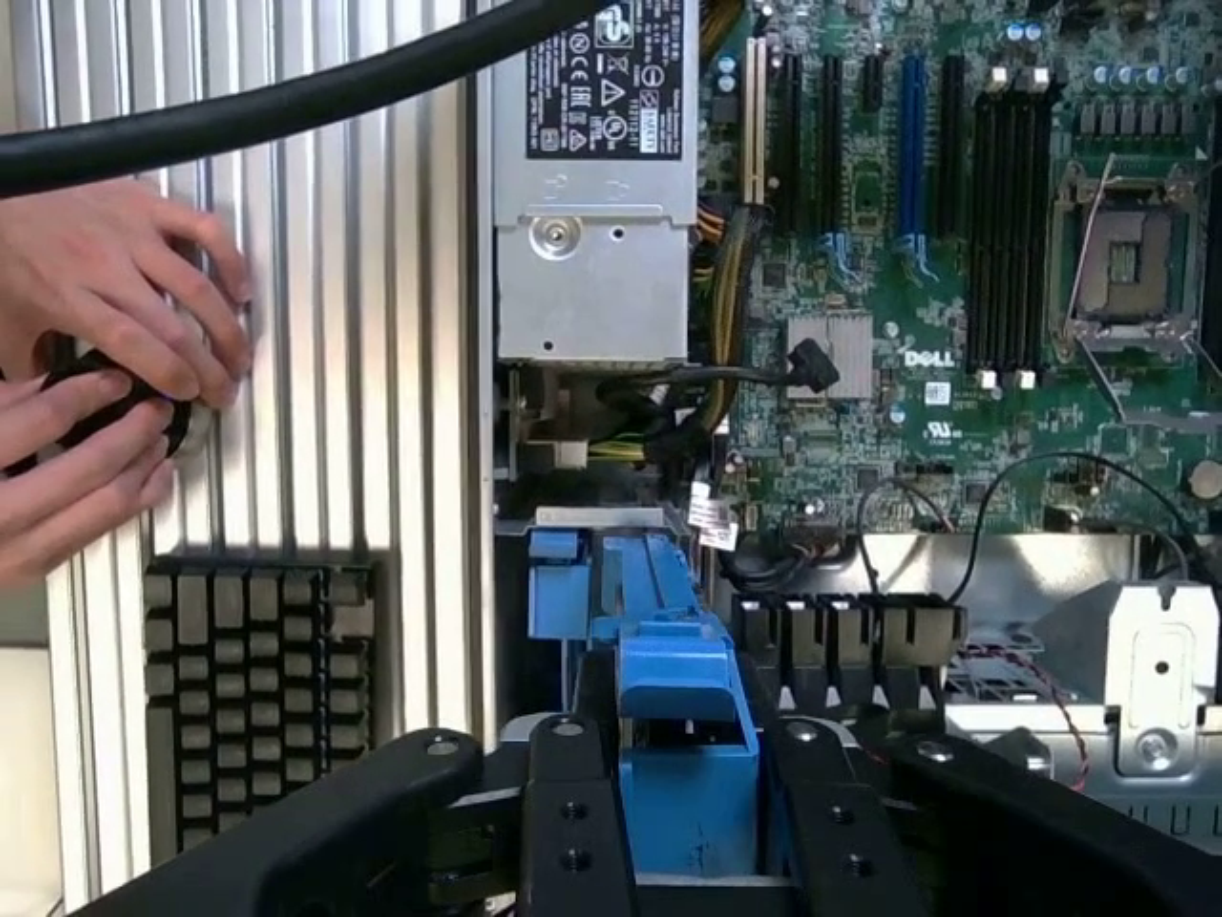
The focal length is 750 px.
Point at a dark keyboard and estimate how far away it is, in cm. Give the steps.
Location: (256, 688)
Edge pixels: (148, 707), (371, 703)
Size in the image = sqrt((371 - 148)^2 + (707 - 703)^2) = 223 px
Physical size: about 12.0 cm
Distance from the camera = focal length * physical size / size in the image = 750 * 12.0 / 223 = 40.4 cm
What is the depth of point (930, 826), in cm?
10.0
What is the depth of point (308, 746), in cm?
39.9
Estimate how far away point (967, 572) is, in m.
0.39
